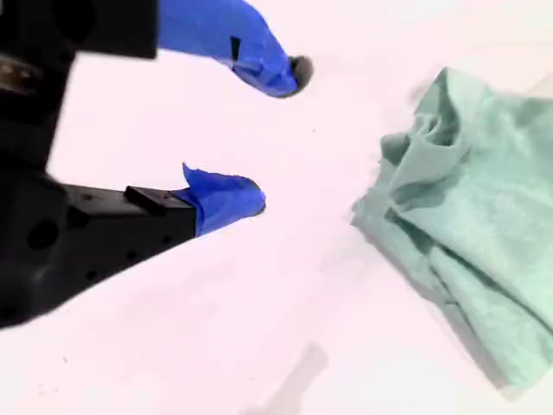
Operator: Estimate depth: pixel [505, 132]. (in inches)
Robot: 7.5 in.
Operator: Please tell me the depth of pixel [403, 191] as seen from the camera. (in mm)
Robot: 195 mm.
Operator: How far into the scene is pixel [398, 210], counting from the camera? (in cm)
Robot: 19.6 cm.
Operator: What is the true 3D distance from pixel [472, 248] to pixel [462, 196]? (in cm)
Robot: 3.3 cm.
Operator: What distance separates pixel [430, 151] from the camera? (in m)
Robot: 0.178 m.
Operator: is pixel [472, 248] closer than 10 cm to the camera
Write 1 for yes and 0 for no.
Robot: 0
